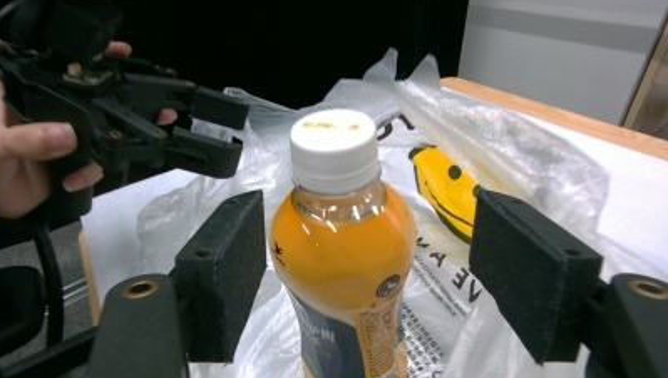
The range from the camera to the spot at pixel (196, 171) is 22 centimetres.
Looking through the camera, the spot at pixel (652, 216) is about 30 centimetres away.
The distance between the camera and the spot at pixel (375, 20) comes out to 143 centimetres.
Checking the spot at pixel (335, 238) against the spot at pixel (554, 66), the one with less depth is the spot at pixel (335, 238).
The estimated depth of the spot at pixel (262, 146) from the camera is 32 centimetres.
